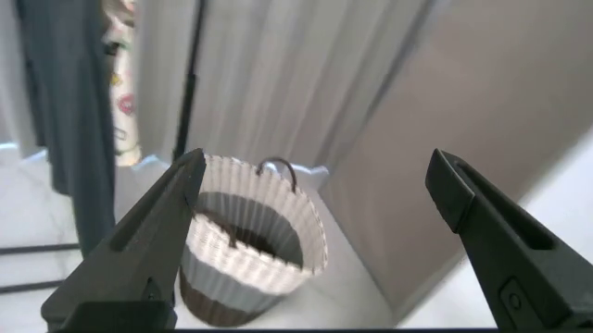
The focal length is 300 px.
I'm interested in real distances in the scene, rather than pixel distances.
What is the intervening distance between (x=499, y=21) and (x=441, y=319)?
1201 millimetres

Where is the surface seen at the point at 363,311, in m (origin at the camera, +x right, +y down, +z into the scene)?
(0.284, 0.608, 1.234)

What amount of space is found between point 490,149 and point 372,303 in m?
0.780

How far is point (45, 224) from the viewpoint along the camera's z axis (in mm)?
1062

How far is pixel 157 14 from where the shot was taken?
111.1cm

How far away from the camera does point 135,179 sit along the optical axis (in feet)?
4.489

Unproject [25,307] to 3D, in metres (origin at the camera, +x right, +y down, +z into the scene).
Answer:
(-0.783, 0.413, 0.849)

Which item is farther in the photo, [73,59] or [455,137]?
[455,137]

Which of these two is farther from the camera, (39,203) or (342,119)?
(342,119)

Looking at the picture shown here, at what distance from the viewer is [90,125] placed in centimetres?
53.6

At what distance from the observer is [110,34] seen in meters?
0.481

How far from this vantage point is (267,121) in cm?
159.5

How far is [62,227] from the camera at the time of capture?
3.523 ft

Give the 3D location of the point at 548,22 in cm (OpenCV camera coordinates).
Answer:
(79.7, -45.0, 92.6)

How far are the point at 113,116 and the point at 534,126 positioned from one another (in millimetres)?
1146

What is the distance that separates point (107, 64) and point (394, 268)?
1.256m

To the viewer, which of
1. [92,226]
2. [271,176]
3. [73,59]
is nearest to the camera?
[73,59]

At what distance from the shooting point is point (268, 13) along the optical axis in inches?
49.45

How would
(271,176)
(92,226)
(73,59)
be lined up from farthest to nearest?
(271,176) > (92,226) > (73,59)

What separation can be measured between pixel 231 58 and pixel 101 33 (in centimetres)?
88.6

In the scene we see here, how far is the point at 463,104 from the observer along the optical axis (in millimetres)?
1133

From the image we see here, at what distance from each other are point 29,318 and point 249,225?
68.7 cm

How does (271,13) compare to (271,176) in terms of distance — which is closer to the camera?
(271,176)
